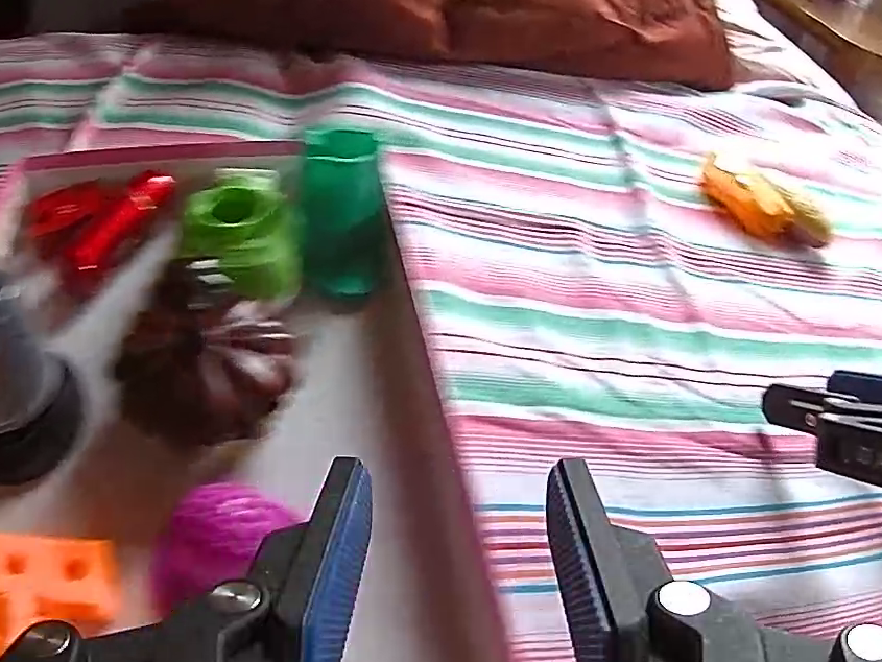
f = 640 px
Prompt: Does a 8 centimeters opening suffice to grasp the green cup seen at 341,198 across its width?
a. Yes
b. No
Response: a

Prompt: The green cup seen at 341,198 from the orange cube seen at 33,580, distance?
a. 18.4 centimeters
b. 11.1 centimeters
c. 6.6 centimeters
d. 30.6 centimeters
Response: a

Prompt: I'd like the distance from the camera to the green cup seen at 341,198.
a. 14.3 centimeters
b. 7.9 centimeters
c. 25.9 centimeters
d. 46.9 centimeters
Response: c

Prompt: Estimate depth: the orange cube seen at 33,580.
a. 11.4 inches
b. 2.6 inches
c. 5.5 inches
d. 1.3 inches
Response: c

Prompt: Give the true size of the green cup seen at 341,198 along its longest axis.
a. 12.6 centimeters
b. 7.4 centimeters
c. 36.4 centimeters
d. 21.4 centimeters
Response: b

